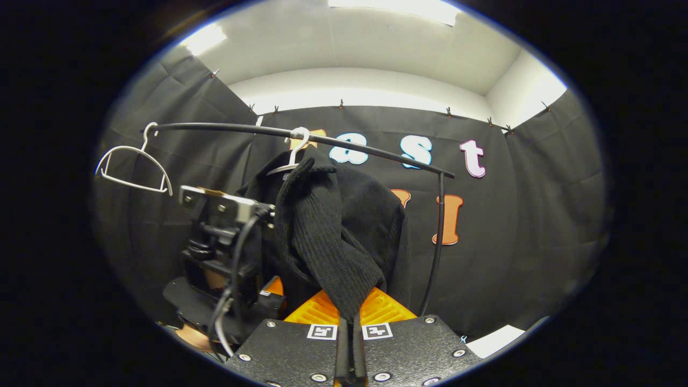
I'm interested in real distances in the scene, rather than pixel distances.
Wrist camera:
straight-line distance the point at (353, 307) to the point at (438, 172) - 47.7 cm
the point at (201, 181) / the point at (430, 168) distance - 124.8 cm
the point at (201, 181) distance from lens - 83.6 cm
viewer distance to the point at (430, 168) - 44.7 cm
